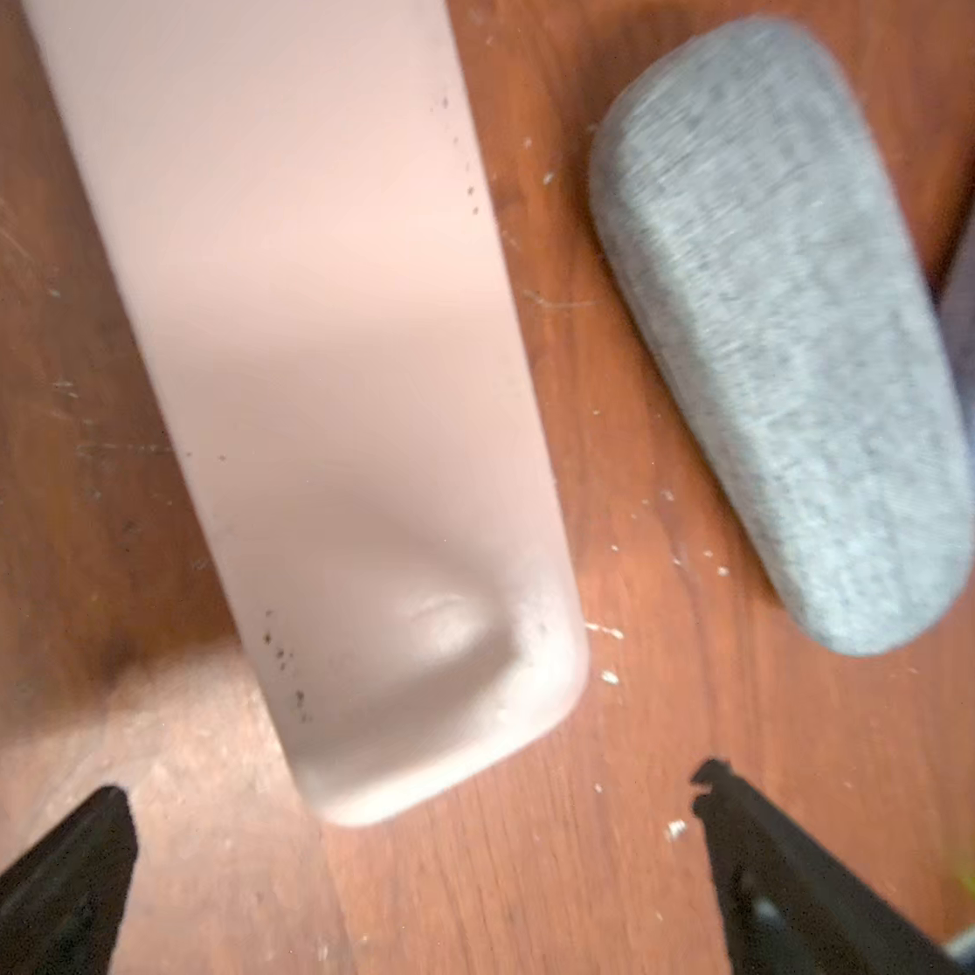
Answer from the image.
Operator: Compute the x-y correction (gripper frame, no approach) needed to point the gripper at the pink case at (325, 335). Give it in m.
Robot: It's 0.017 m to the left and 0.061 m up.
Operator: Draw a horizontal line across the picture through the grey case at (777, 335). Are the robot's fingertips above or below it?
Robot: In the picture, the robot's fingertips are below the grey case at (777, 335).
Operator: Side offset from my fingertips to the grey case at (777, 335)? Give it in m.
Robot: My estimate is 0.082 m to the right.
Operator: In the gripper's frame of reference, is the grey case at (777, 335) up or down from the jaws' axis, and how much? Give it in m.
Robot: Move 0.050 m up.
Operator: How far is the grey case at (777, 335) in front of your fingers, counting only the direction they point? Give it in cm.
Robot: The grey case at (777, 335) is 7.2 cm ahead.
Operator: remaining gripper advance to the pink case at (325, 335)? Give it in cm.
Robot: Around 3.5 cm forward.
